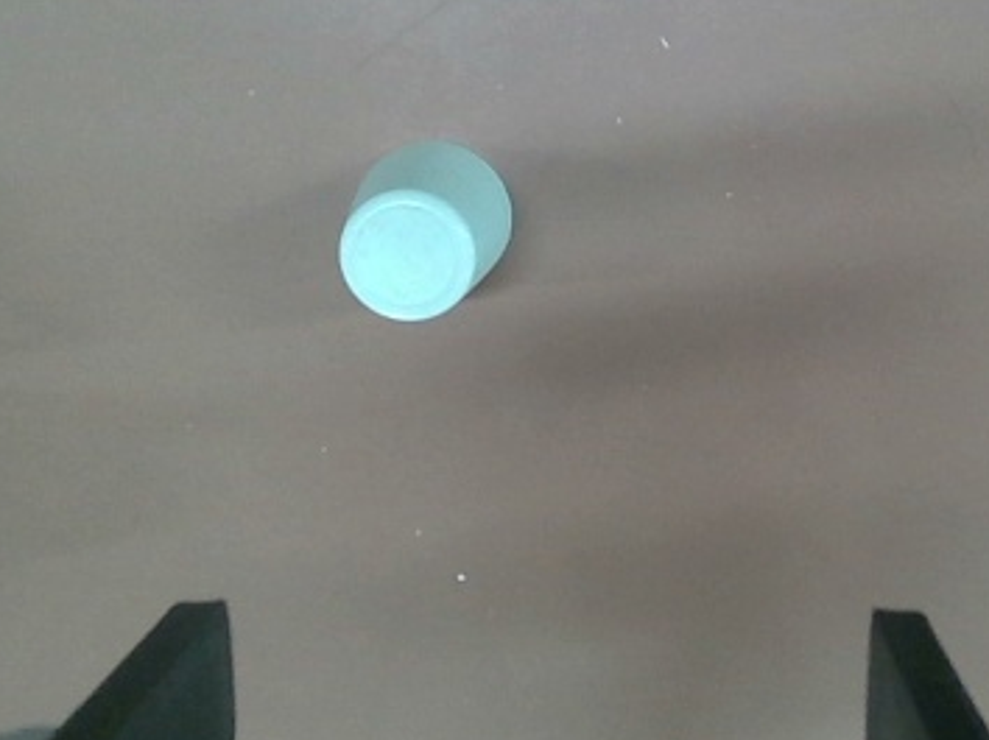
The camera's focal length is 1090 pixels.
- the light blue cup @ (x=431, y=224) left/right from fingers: 69 millimeters to the left
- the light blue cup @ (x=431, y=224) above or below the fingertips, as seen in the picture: above
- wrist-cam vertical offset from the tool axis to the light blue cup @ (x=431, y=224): 34 millimeters up
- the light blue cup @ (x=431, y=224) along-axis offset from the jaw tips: 285 millimeters
